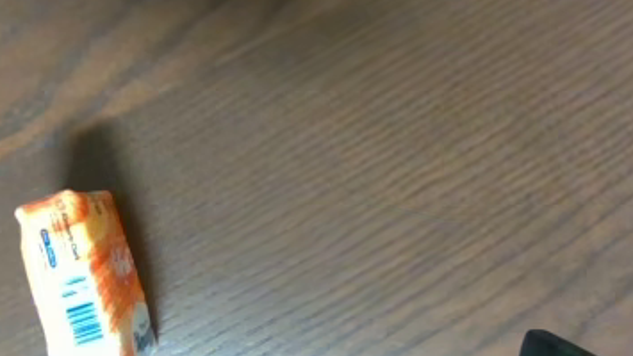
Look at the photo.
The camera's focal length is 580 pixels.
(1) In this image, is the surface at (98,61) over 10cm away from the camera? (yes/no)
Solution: yes
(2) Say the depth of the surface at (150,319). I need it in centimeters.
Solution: roughly 24.5cm
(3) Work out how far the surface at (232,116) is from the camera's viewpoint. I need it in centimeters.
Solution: roughly 25.1cm
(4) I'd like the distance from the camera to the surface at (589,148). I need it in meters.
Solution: roughly 0.265m
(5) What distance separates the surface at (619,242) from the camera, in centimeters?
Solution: roughly 26.5cm
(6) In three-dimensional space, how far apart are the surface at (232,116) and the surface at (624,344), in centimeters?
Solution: roughly 18.9cm
